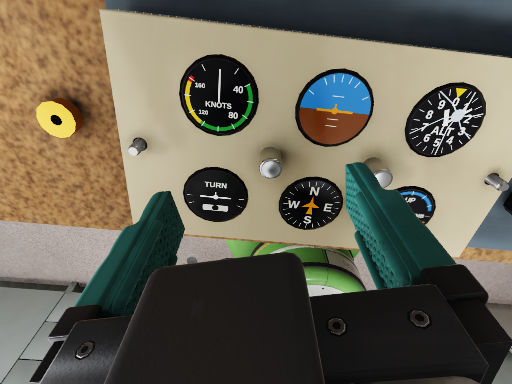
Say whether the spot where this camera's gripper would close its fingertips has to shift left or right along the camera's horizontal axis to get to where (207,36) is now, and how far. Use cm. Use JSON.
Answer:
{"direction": "left", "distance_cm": 3.0}

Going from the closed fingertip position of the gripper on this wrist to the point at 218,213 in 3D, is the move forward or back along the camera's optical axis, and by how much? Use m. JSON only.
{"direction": "forward", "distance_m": 0.072}

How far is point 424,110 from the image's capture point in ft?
0.607

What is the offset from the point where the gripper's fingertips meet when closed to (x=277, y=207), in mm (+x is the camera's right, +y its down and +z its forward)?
(16, 9, 70)

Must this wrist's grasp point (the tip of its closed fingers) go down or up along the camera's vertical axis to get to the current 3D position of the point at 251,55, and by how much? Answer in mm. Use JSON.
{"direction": "up", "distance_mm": 86}

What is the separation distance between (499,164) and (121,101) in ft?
0.887

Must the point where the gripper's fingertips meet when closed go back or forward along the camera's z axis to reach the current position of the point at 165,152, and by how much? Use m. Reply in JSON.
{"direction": "forward", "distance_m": 0.045}

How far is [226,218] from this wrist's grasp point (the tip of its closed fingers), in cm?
8.1

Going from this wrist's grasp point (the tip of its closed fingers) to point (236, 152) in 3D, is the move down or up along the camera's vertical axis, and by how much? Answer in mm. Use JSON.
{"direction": "up", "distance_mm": 32}

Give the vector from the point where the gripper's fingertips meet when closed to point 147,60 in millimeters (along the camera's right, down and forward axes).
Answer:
(-68, -84, 14)

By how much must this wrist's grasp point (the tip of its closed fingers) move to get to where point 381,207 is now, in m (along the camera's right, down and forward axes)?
(0.047, 0.002, -0.048)

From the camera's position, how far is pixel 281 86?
0.179m

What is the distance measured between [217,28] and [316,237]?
0.570 feet

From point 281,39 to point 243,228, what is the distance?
0.144 meters

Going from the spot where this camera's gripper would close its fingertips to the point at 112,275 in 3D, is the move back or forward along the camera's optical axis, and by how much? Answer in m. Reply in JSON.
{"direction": "back", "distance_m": 0.054}

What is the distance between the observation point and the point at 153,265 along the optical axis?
0.410 feet

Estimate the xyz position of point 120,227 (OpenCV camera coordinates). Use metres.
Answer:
(-0.145, 0.038, 0.302)

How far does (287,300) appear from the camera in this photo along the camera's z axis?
0.150 feet

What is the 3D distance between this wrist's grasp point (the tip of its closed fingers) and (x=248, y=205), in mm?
70

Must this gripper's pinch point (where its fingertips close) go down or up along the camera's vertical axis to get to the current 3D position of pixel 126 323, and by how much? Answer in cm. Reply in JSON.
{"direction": "down", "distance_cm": 3.1}
